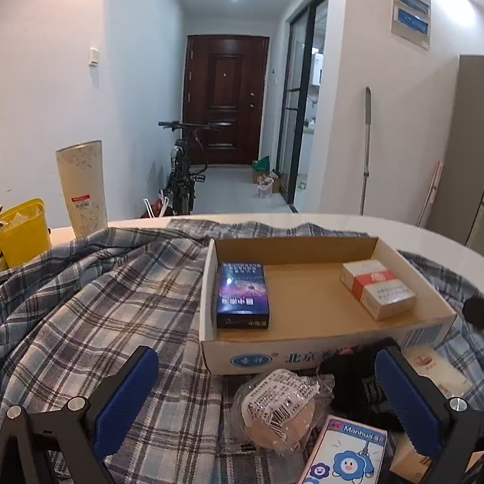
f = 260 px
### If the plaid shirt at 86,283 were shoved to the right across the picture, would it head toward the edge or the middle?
the middle

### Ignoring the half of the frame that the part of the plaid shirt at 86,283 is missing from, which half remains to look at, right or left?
left

